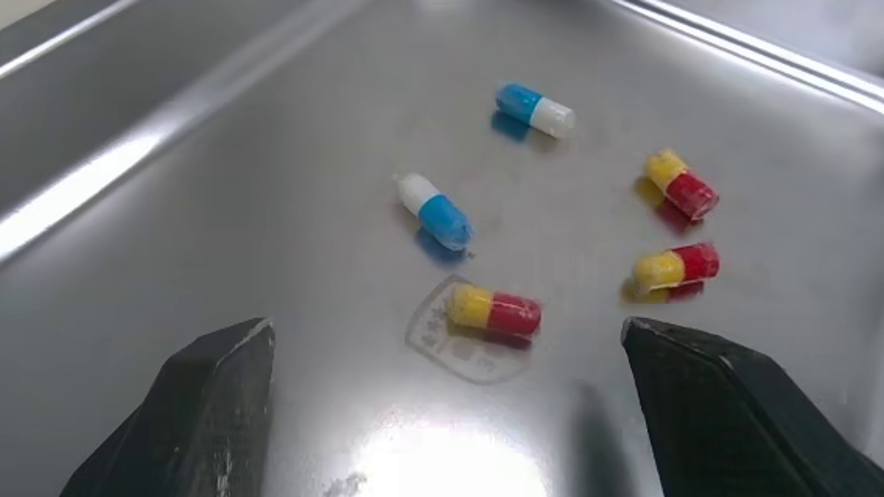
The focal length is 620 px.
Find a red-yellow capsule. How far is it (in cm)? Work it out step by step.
Position in the image: (676, 267)
Edge pixels: (632, 278), (718, 257)
Span in pixels = sqrt((718 - 632)^2 + (278 - 257)^2) = 89 px
Real span ≈ 1.8 cm
Depth = focal length * real span / span in pixels = 620 * 1.8 / 89 = 12.5 cm
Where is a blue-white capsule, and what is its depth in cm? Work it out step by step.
Position in the image: (517, 100)
Edge pixels: (498, 91), (571, 128)
Span in pixels = sqrt((571 - 498)^2 + (128 - 91)^2) = 82 px
Real span ≈ 2.1 cm
Depth = focal length * real span / span in pixels = 620 * 2.1 / 82 = 15.9 cm
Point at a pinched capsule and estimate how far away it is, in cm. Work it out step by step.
Position in the image: (670, 173)
Edge pixels: (652, 155), (707, 210)
Span in pixels = sqrt((707 - 652)^2 + (210 - 155)^2) = 78 px
Real span ≈ 1.8 cm
Depth = focal length * real span / span in pixels = 620 * 1.8 / 78 = 14.3 cm
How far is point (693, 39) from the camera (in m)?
0.184
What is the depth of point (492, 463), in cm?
10.5
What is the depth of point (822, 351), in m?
0.122
